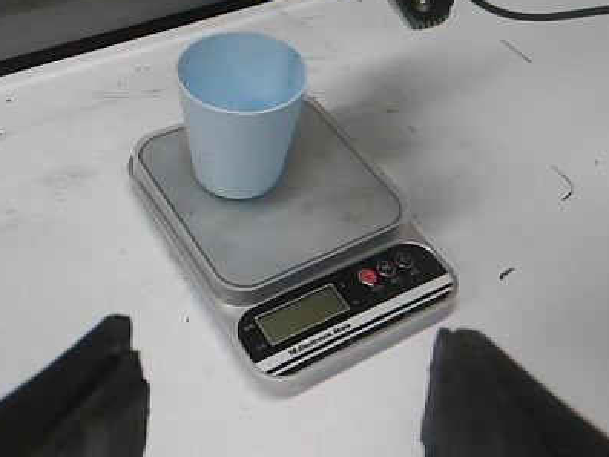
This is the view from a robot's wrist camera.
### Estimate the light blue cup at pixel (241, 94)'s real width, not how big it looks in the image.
approximately 6.4 cm

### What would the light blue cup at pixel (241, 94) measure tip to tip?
approximately 10.1 cm

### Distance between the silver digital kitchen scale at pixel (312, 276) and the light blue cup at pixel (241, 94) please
approximately 12.1 cm

